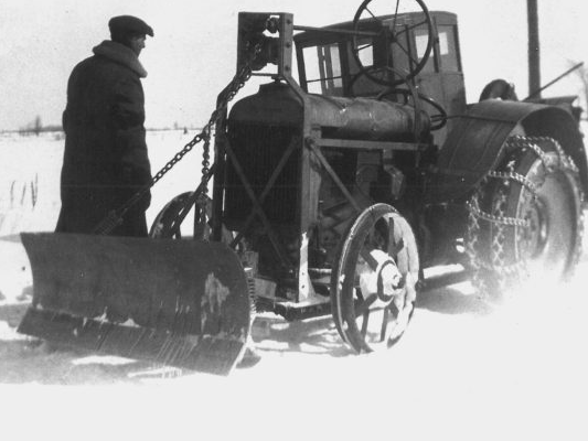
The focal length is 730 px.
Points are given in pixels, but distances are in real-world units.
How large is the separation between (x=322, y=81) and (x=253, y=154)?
203 cm

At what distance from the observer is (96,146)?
4.85 metres

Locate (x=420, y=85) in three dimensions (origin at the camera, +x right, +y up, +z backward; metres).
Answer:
(0.99, 1.05, -5.72)

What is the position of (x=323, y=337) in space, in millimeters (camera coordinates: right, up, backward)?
(187, -740, -4618)

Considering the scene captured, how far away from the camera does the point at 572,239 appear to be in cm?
586

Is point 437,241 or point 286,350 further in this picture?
point 437,241

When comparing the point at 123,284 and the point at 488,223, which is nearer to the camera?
the point at 123,284

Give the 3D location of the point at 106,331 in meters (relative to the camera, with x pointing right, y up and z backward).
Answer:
(-1.02, -0.60, -3.96)

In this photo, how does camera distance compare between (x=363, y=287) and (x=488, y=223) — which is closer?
(x=363, y=287)

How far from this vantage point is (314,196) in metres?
4.29

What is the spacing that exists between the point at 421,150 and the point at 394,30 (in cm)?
98

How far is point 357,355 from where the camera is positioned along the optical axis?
13.1ft

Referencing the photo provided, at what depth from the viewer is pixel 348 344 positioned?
4.03m

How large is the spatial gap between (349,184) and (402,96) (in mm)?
1196

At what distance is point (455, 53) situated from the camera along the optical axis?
6.12m

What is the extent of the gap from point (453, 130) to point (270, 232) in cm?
164

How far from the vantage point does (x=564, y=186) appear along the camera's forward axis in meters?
5.76

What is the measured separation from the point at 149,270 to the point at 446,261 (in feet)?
7.92

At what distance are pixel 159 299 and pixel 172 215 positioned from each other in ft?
5.94

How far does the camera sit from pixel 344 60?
610cm

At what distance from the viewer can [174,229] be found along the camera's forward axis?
16.6 feet
